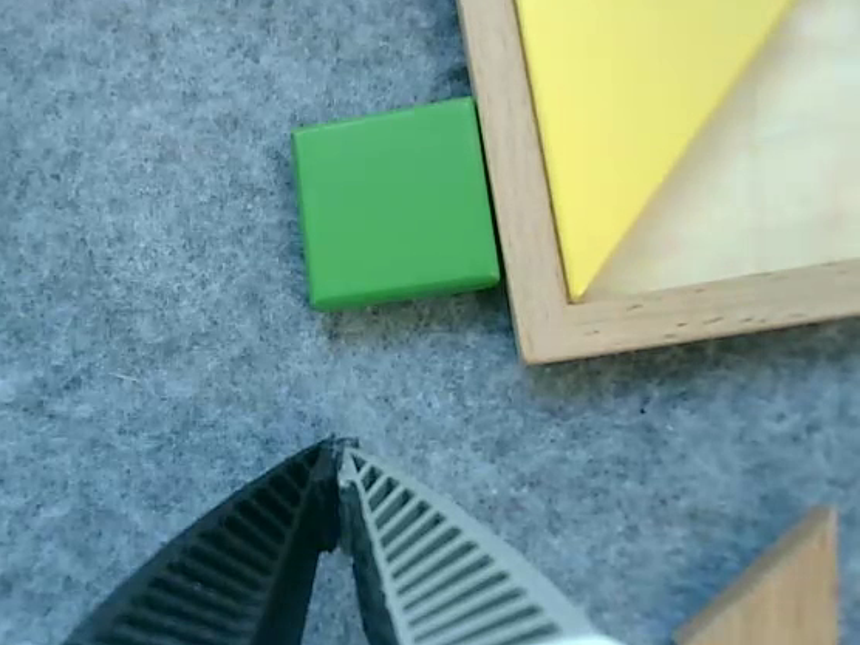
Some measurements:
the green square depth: 12.3 cm
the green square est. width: 3.4 cm
